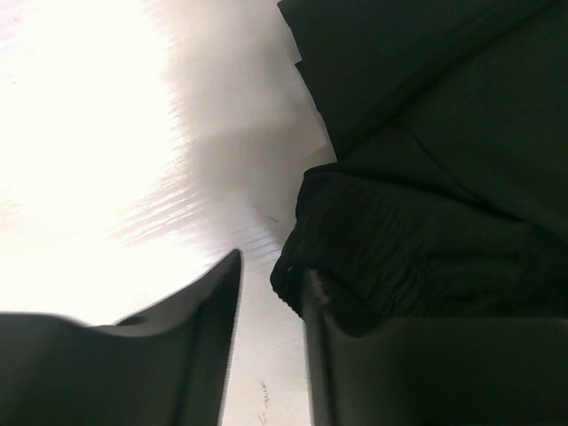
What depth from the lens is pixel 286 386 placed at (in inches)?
9.19

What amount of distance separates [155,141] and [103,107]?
2.5cm

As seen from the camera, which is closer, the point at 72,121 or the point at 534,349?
the point at 534,349

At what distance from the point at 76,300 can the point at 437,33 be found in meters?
0.21

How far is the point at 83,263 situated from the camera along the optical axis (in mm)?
176

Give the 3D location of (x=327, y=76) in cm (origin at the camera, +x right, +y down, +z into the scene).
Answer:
(1.9, -6.1, 15.2)

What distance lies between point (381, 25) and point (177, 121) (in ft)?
0.32

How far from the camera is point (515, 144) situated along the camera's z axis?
162 mm

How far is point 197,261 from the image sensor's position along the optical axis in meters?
0.19

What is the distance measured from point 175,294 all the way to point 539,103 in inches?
6.87

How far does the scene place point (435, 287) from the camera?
179mm

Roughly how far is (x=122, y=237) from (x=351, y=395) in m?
0.15

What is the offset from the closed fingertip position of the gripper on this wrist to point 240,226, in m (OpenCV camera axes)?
(-0.016, -0.011, 0.033)

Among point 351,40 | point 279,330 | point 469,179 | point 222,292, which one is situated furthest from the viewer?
point 279,330

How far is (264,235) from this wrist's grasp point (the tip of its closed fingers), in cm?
3.8

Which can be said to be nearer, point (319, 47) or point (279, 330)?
point (319, 47)

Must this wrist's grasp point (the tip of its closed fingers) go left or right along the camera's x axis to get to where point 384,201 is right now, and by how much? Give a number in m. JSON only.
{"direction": "right", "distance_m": 0.053}

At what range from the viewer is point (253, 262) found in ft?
0.63

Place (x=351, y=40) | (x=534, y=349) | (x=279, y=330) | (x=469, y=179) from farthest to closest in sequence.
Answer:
(x=279, y=330) → (x=469, y=179) → (x=351, y=40) → (x=534, y=349)

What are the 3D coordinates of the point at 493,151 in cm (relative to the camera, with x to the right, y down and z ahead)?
(9.8, -3.0, 16.2)

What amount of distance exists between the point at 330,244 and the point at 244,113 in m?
0.07

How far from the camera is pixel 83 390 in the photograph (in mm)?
43

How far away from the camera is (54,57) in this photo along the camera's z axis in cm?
14.0

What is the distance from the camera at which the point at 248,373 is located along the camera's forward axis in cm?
22.3

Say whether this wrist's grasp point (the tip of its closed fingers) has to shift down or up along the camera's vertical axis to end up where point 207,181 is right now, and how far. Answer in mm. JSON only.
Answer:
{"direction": "up", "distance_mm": 34}

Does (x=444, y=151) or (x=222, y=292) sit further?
(x=444, y=151)

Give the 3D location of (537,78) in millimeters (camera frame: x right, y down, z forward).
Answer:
(113, -62, 154)
